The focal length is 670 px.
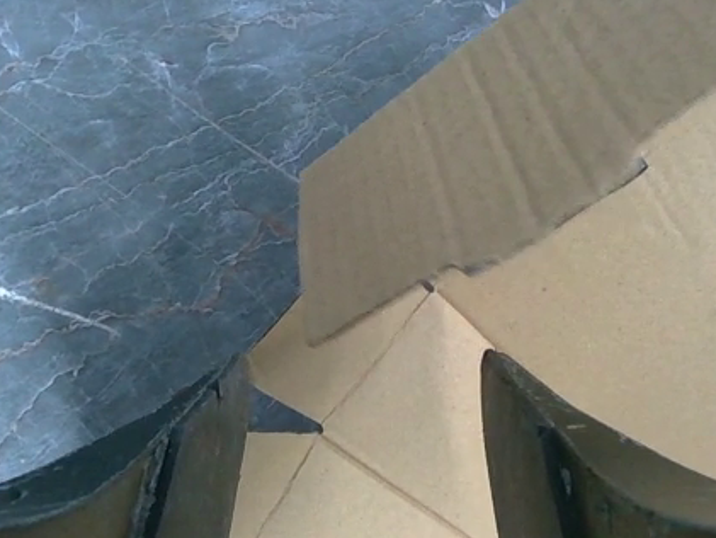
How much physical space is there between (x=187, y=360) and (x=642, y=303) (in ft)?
0.455

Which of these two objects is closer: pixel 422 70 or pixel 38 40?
pixel 38 40

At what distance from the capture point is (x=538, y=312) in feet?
0.586

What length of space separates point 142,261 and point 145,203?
19mm

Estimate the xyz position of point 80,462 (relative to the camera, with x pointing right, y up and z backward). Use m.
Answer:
(-0.037, -0.026, -0.088)

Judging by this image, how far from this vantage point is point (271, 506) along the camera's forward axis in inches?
7.15

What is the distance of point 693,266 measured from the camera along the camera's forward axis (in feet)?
0.571

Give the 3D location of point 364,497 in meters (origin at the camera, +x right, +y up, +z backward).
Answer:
(0.002, -0.065, -0.187)

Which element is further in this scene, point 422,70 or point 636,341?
point 422,70

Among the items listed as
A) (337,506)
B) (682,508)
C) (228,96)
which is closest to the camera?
(682,508)

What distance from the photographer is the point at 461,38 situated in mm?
278

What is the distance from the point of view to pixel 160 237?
0.219 metres

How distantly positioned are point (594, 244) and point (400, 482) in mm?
85

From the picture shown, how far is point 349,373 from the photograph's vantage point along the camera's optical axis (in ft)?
0.574

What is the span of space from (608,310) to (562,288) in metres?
0.017

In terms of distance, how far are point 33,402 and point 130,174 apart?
7.7cm

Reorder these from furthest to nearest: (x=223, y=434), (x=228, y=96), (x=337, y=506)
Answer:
(x=228, y=96)
(x=337, y=506)
(x=223, y=434)

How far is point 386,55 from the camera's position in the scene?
0.262m

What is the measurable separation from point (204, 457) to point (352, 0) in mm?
204

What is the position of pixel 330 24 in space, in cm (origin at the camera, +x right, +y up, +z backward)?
(-1.0, 9.2, -25.5)

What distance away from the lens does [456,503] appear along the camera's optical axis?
197mm

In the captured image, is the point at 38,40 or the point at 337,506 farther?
the point at 38,40

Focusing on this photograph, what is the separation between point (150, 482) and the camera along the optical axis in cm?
8.4
